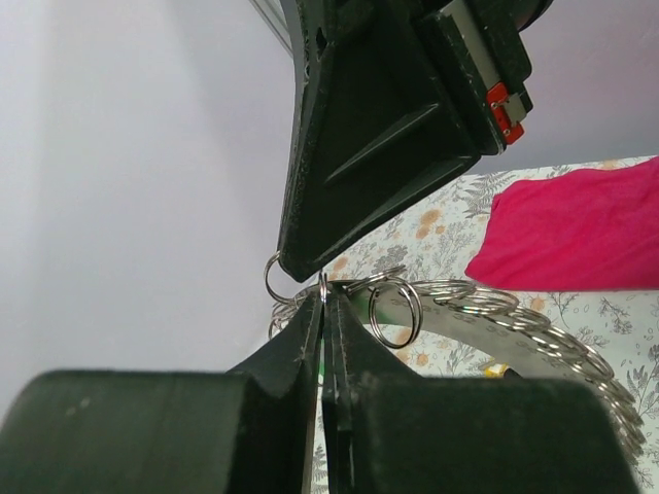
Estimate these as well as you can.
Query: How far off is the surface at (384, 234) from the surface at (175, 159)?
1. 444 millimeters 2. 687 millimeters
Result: 1. 444 millimeters
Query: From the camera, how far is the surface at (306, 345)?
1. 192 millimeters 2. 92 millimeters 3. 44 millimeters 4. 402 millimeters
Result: 2. 92 millimeters
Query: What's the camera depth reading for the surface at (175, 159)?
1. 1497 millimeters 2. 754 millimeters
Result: 2. 754 millimeters
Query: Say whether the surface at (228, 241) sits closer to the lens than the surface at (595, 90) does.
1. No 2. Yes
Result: 1. No
